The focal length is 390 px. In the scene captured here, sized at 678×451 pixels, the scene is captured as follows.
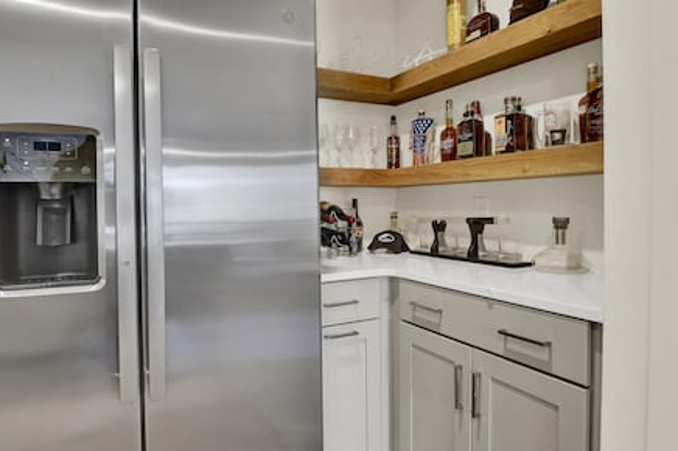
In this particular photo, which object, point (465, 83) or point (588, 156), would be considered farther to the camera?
point (465, 83)

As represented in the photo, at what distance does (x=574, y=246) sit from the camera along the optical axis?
168cm

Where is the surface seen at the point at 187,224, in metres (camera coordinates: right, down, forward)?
(-0.39, 0.00, 0.93)

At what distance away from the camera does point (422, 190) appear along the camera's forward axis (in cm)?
225

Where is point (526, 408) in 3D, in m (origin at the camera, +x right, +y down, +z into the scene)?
(0.52, 0.52, 1.21)

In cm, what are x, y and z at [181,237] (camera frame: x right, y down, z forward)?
(-40, 3, 92)

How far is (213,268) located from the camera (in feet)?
3.20

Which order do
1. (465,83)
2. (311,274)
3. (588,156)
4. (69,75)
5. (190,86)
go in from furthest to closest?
(465,83) > (588,156) > (311,274) > (190,86) > (69,75)

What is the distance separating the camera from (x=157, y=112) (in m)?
0.86

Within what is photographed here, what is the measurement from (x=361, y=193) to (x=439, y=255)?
0.56 metres

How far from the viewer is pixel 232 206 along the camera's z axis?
100 cm

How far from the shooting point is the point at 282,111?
42.6 inches

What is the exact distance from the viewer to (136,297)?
33.6 inches

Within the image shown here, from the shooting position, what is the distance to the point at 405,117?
2320mm

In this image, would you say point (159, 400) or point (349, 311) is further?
point (349, 311)

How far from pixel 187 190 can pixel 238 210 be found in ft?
0.48

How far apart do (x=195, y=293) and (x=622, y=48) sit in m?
1.08

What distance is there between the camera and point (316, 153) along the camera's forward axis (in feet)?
3.79

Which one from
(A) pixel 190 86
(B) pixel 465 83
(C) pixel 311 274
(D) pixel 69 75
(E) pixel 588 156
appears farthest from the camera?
(B) pixel 465 83

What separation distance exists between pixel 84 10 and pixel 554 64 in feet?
5.64

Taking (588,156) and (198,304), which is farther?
(588,156)

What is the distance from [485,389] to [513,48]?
127 cm

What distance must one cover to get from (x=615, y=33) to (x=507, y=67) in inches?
40.8
